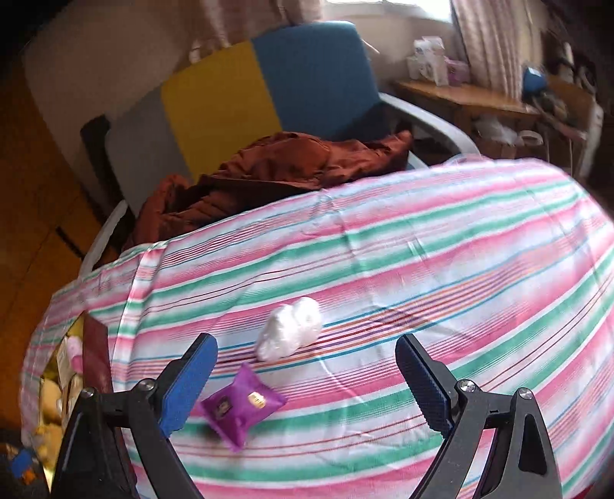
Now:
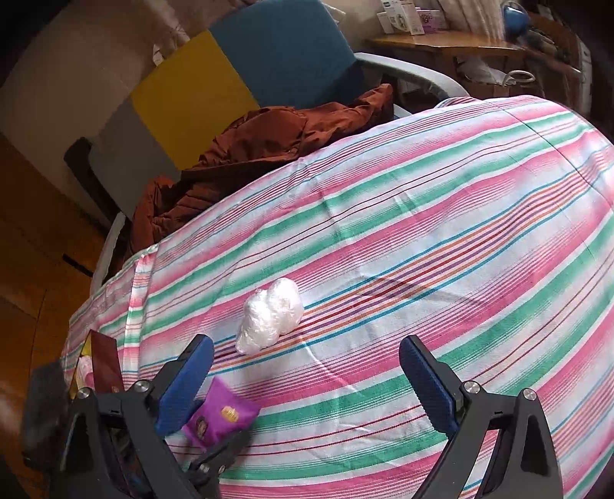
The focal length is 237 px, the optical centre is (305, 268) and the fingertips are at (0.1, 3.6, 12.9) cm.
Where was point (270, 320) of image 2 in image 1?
[295, 332]
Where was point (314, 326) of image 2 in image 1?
[330, 343]
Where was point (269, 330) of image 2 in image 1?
[293, 341]
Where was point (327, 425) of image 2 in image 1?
[334, 431]
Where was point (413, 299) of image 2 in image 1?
[416, 329]
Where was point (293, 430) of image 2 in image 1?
[302, 434]
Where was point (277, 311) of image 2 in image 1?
[301, 325]
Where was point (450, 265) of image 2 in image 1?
[449, 304]
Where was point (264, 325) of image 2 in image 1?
[290, 336]
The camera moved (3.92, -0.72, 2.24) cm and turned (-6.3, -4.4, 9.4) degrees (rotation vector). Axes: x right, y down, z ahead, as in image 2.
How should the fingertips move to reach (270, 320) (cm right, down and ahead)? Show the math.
Match in image 1: (295, 332)
Lens distortion: small
With the camera's turn undone = (295, 332) rotated by (6.3, 4.4, -9.4) degrees = (321, 304)
Parallax in x = 321 - 270 = 51 px
Pixels from centre = 321 - 305 = 16 px
Depth = (focal length * move right - pixels from centre * move ahead) / parallax = (237 * 3.92 - 16 * 2.24) / 51 = (929.04 - 35.84) / 51 = 893.2 / 51 = 17.5 cm
Right of the camera = (x - centre x) * depth / focal length = (270 - 305) * 17.5 / 237 = -2.6 cm
Down from the camera = (y - centre y) * depth / focal length = (320 - 268) * 17.5 / 237 = 3.8 cm
From the fingertips = (right, down, depth) - fingertips = (-2.6, 3.8, 17.5) - (0.1, 3.6, 12.9) = (-2.7, 0.2, 4.6) cm
Would closing now pinch that exact spot? no
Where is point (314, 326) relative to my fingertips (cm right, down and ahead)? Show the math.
Match in image 1: (330, 343)
Lens distortion: small
With the camera's turn undone = (330, 343) rotated by (6.3, 4.4, -9.4) degrees = (357, 310)
Parallax in x = 357 - 314 = 43 px
Pixels from centre = 357 - 305 = 52 px
Depth = (focal length * move right - pixels from centre * move ahead) / parallax = (237 * 3.92 - 52 * 2.24) / 43 = (929.04 - 116.48) / 43 = 812.56 / 43 = 18.9 cm
Right of the camera ≈ 0.7 cm
Down from the camera ≈ 4.8 cm
From the fingertips = (right, down, depth) - fingertips = (0.7, 4.8, 18.9) - (0.1, 3.6, 12.9) = (0.6, 1.2, 6.0) cm
Would closing now pinch that exact spot? no
